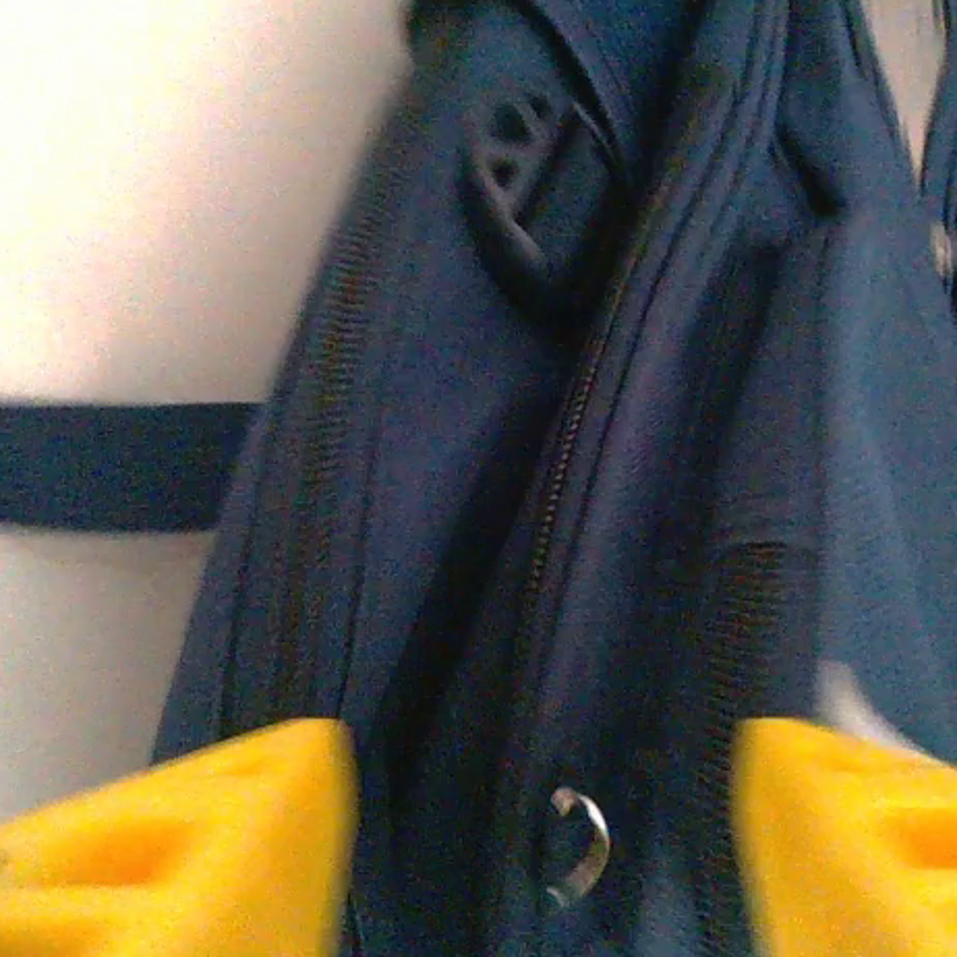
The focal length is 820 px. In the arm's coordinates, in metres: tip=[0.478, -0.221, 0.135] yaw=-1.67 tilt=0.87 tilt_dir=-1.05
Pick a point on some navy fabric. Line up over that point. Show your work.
Navy fabric: pixel (90, 469)
Where the gripper would land: (361, 694)
Gap right in the picture ≈ -0.019 m
Gap up in the picture ≈ 0.035 m
Picture right, in the arm's axes = (cos(yaw), sin(yaw)) = (cos(-1.67), sin(-1.67)) = (-0.099, -0.995)
Picture up, in the arm's axes = (-sin(yaw), cos(yaw)) = (0.995, -0.099)
Move = gap right × picture right + gap up × picture up = -0.019 × (-0.099, -0.995) + 0.035 × (0.995, -0.099) = (0.037, 0.015) m
Target = tip + move = (0.478, -0.221) + (0.037, 0.015) = (0.515, -0.206) m
Distance to move = √(0.037² + 0.015²) = 0.040 m
Lined up before moving (within 0.02 m)? 0.040 ≥ 0.02, so no
